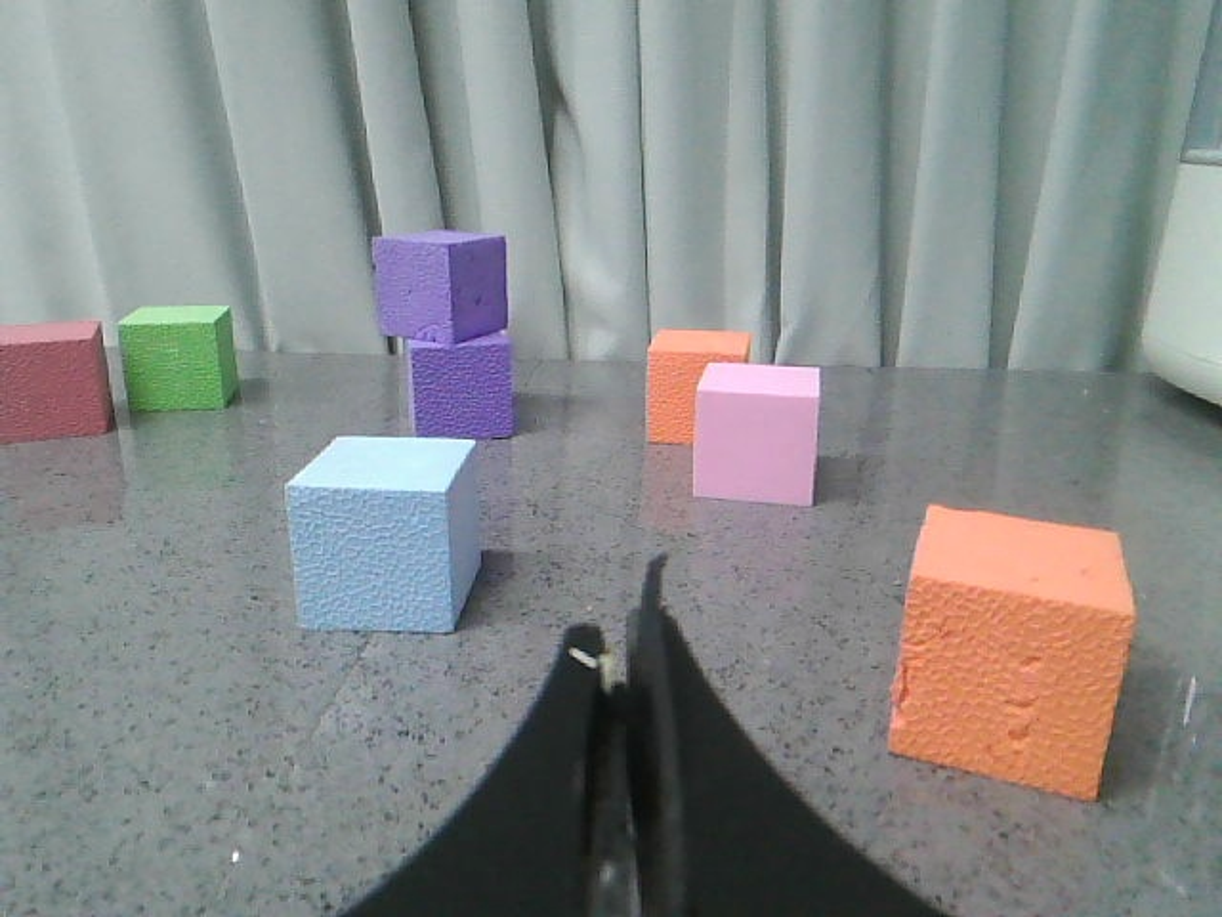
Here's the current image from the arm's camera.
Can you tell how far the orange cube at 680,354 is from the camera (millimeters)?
Relative to the camera, the orange cube at 680,354 sits at a depth of 546 mm.
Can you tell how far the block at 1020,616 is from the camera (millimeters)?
Relative to the camera, the block at 1020,616 sits at a depth of 254 mm.
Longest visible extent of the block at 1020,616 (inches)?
The longest visible dimension of the block at 1020,616 is 3.1 in.
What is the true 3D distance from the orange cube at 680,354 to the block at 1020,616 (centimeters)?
Between the orange cube at 680,354 and the block at 1020,616, the distance is 31.6 cm.
